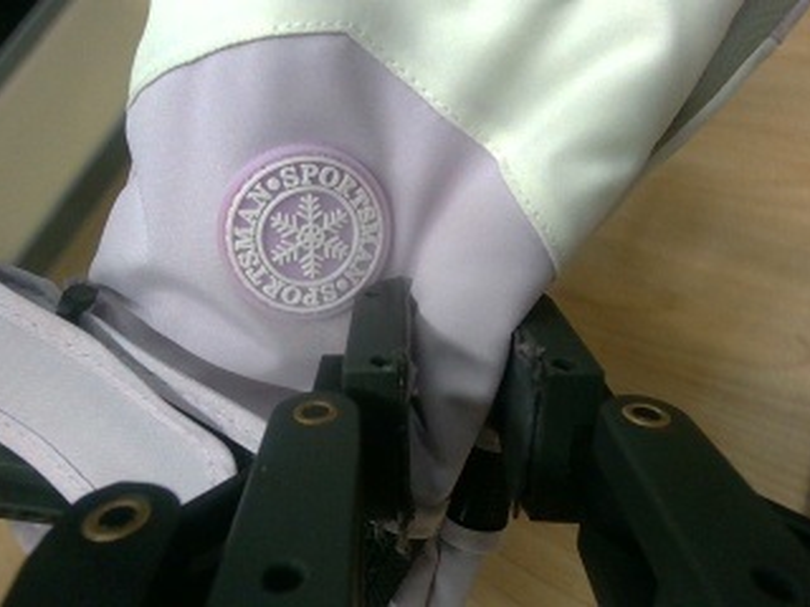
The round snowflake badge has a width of twenty-three millimetres.
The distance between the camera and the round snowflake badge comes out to eighty-three millimetres.
